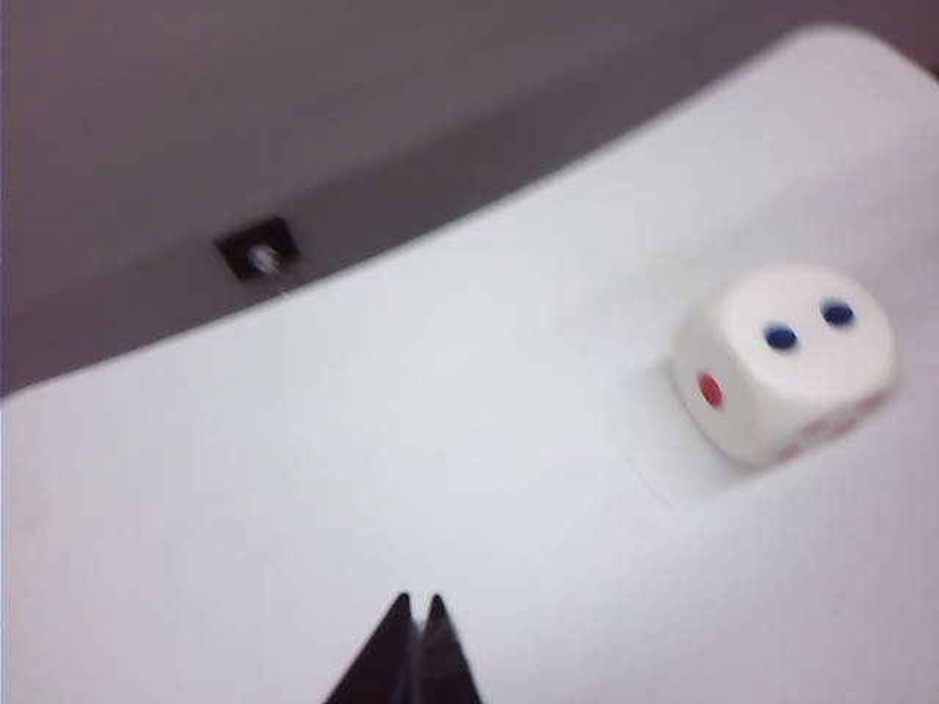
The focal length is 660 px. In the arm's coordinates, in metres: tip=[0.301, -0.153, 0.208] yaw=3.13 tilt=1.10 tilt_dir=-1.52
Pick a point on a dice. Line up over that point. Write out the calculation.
Dice: at (787, 367)
Spot straight below the gripper: below the image
Gap right in the image ≈ 0.129 m
Gap up in the image ≈ 0.146 m
Image right, in the arm's axes = (cos(yaw), sin(yaw)) = (cos(3.13), sin(3.13)) = (-1.000, 0.012)
Image up, in the arm's axes = (-sin(yaw), cos(yaw)) = (-0.012, -1.000)
Move = gap right * image right + gap up * image up = 0.129 * (-1.000, 0.012) + 0.146 * (-0.012, -1.000) = (-0.131, -0.144) m
New position = tip + move = (0.301, -0.153) + (-0.131, -0.144) = (0.170, -0.297) m
Distance to move = sqrt((-0.131)^2 + (-0.144)^2) = 0.195 m
Already lined up (within 0.02 m)? 0.195 >= 0.02, so no
